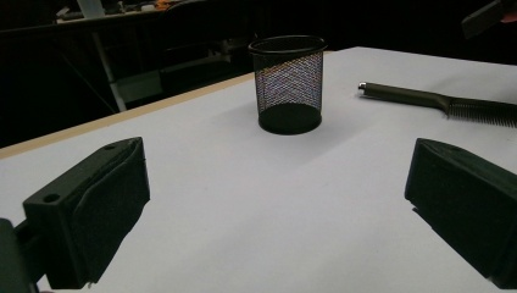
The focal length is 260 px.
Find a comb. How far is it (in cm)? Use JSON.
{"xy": [489, 112], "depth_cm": 31.9}
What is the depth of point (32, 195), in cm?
6.0
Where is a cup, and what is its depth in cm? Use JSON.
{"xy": [288, 55], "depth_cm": 27.1}
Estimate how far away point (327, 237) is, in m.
0.191
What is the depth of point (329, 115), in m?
0.358
